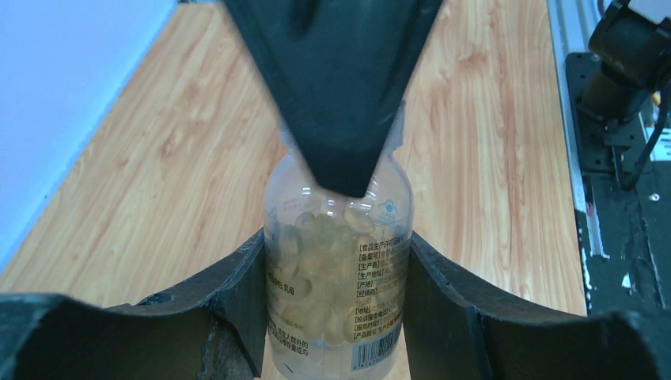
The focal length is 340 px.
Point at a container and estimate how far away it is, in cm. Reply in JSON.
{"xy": [336, 237], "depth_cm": 9.5}
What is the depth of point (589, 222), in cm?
37.3
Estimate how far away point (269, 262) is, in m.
0.112
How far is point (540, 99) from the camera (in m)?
0.463
